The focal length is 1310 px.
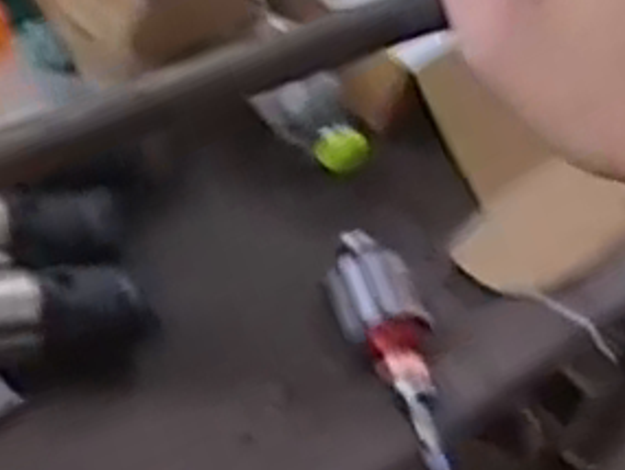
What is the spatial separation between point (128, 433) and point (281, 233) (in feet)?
0.632

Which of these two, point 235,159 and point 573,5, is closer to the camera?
point 573,5

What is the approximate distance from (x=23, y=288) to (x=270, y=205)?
0.229 m

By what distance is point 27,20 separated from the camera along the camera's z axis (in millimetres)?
925

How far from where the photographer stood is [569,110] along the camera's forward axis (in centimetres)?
34.7

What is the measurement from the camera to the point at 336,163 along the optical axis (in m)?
0.963

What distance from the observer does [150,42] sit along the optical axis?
893 mm

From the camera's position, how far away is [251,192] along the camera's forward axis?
93.6 cm

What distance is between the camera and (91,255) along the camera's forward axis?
0.847m

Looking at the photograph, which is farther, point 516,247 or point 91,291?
point 516,247

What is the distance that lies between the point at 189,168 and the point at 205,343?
0.440ft

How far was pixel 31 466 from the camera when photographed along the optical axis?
77.0 centimetres

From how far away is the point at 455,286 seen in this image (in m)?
0.943

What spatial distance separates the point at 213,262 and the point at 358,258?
0.096 meters

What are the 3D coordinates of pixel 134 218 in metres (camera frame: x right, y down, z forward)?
(-0.118, -0.011, 0.870)

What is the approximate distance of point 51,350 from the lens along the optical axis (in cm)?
77.5

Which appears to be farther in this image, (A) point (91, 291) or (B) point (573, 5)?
(A) point (91, 291)

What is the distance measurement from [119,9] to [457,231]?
0.286 m

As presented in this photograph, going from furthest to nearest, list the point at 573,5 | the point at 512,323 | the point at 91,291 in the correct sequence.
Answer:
the point at 512,323, the point at 91,291, the point at 573,5

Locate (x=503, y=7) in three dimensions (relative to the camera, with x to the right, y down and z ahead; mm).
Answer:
(48, -59, 353)

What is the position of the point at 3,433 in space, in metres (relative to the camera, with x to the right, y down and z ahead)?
(-0.182, 0.118, 0.760)

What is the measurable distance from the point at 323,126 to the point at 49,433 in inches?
12.41

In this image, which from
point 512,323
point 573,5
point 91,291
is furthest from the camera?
point 512,323
